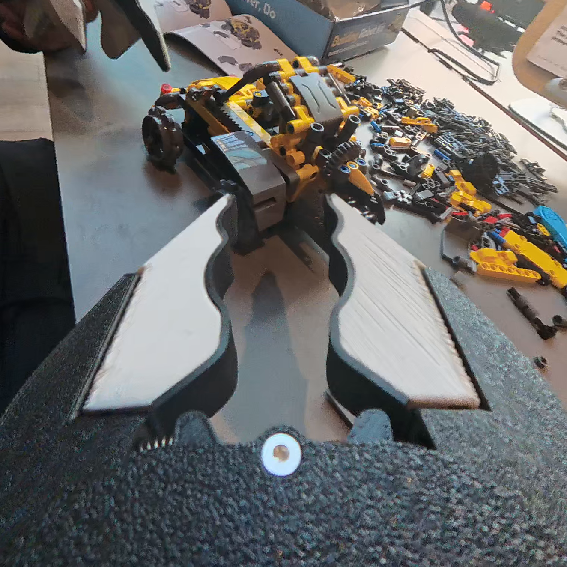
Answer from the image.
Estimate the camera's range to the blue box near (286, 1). approx. 37.1 centimetres
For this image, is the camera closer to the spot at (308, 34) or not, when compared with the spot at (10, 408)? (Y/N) N
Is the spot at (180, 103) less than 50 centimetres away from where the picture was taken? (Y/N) Y
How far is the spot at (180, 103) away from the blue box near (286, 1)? approx. 26.3 centimetres
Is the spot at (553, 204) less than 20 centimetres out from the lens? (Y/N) N
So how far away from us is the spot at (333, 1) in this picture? approx. 38.1 centimetres
